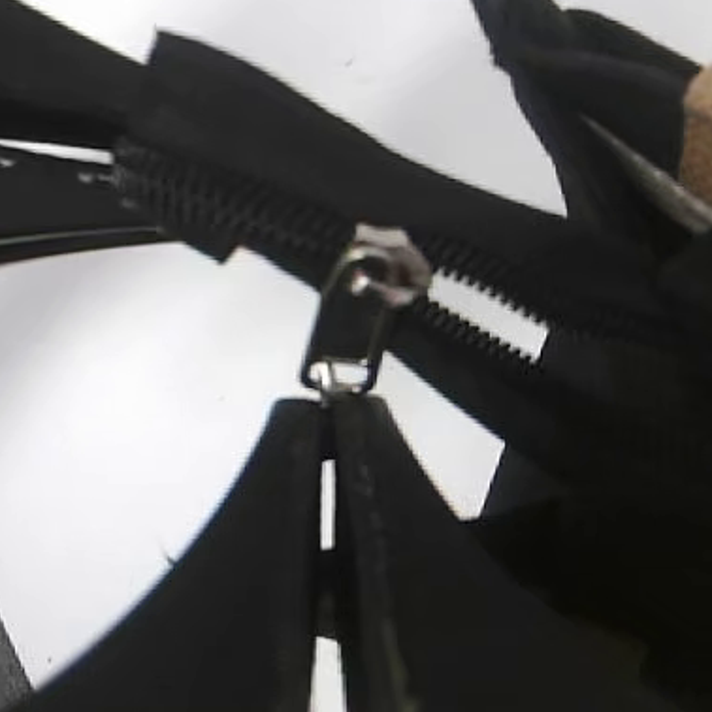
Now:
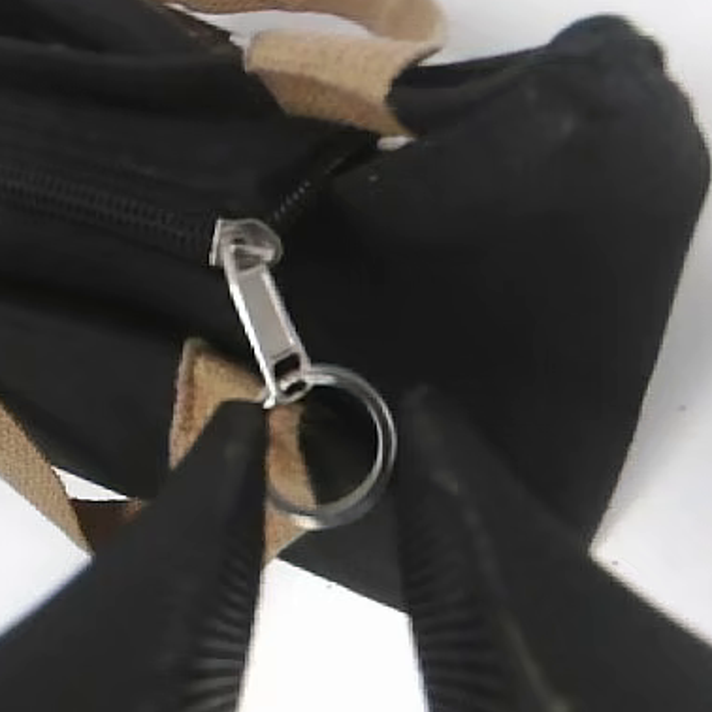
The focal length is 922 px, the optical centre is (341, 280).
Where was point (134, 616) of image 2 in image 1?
on the gripper
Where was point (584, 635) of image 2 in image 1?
on the gripper
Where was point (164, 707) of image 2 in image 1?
on the gripper
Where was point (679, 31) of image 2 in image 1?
out of view
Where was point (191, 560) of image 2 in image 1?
on the gripper
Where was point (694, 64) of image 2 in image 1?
out of view
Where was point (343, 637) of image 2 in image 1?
out of view
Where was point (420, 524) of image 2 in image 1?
on the gripper
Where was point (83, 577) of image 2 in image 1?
on the gripper
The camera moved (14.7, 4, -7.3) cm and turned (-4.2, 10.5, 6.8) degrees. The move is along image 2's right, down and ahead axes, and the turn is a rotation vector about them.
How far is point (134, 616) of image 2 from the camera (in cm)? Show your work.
Same point in image 1: it moves with the camera, so can't triangulate
Depth ≈ 7.2 cm
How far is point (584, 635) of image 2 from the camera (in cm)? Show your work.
Same point in image 1: it moves with the camera, so can't triangulate
Depth ≈ 7.0 cm
